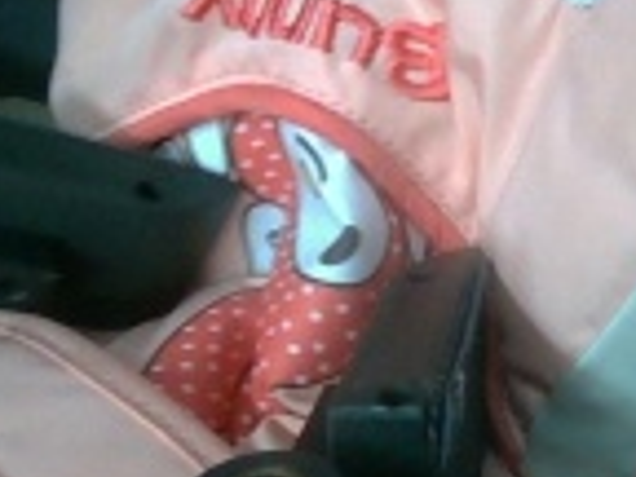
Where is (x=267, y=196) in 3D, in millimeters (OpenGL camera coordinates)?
(-5, 4, -105)

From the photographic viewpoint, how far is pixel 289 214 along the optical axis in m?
0.103

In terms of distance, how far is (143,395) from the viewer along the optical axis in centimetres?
9.7

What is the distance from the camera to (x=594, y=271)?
3.19 inches

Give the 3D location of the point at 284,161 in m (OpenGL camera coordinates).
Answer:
(-0.003, 0.008, -0.104)

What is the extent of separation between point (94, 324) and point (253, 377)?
0.055 feet

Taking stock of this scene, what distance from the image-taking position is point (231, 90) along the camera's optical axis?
10.6 centimetres

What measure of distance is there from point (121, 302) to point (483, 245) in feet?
0.120

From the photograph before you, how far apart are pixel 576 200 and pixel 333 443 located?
0.031 m

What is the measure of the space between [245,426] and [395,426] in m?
0.035

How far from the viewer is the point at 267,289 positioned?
10.2 cm

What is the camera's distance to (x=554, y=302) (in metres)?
0.085

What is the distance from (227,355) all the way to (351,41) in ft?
0.113

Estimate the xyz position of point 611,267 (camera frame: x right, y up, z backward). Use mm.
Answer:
(25, -2, -80)

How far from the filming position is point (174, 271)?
0.101 metres

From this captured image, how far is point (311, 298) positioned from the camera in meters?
0.100

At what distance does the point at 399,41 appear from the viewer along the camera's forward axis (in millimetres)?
100
